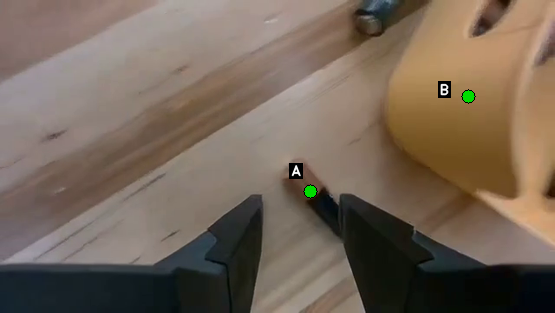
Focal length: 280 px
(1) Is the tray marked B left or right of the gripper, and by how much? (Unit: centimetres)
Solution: Right 3.9 centimeters
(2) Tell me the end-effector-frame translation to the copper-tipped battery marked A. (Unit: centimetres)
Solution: Right 0.2 centimeters, up 0.6 centimeters, forward 0.1 centimeters
